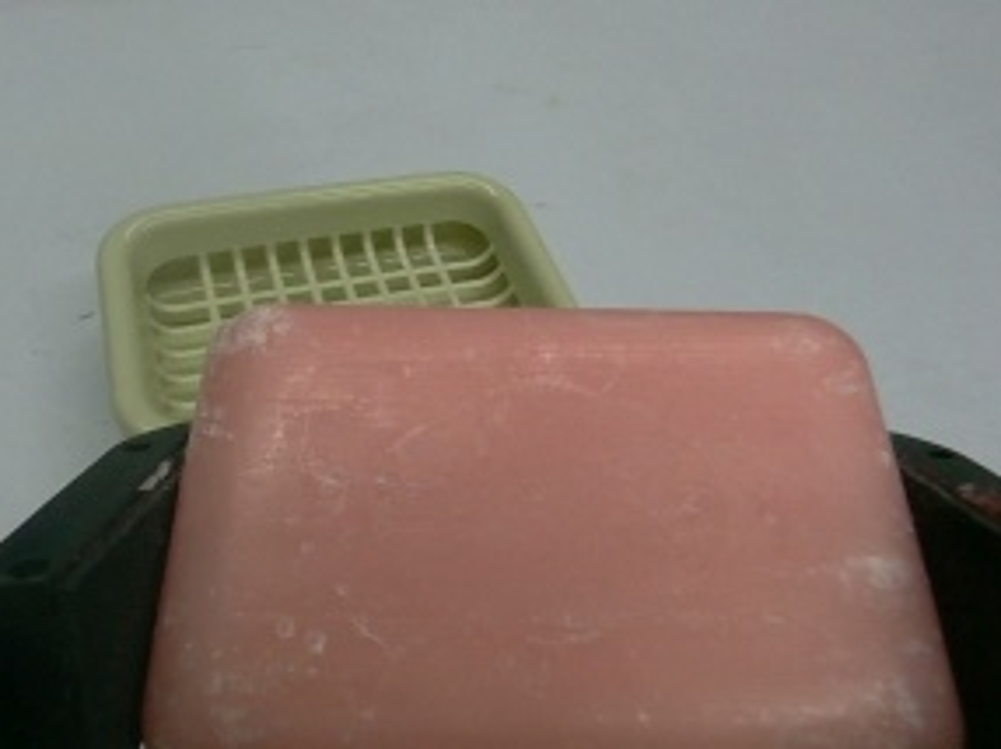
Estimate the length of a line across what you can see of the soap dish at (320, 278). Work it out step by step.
Actual size ~ 12.3 cm
Edge pixels: (102, 335), (524, 209)
Apparent size = sqrt((524 - 102)**2 + (335 - 209)**2) = 440 px
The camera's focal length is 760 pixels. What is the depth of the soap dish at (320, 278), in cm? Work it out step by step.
Distance = focal length * actual size / apparent size = 760 * 12.3 / 440 = 21.2 cm
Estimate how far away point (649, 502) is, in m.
0.075
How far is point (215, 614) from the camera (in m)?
0.070
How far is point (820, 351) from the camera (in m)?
0.083
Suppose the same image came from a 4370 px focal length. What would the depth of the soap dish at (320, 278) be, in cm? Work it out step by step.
Distance = focal length * actual size / apparent size = 4370 * 12.3 / 440 = 122.2 cm
